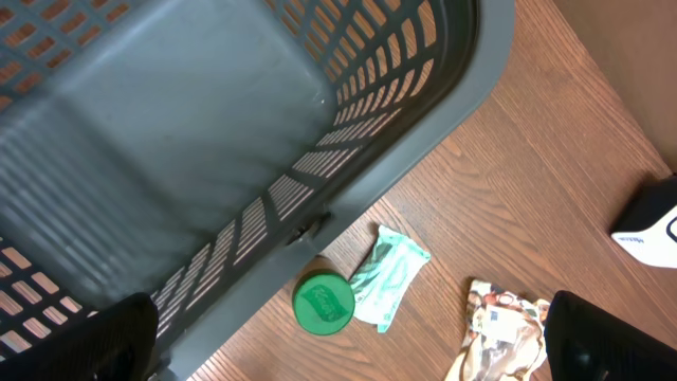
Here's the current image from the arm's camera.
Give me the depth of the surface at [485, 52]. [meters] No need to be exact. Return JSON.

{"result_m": 0.17}

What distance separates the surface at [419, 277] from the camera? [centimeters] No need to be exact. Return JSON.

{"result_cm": 47}

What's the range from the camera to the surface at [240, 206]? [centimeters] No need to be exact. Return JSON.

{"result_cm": 42}

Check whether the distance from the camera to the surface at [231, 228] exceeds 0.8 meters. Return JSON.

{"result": false}

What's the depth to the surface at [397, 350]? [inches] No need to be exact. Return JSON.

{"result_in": 18}

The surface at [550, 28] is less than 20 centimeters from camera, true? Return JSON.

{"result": false}

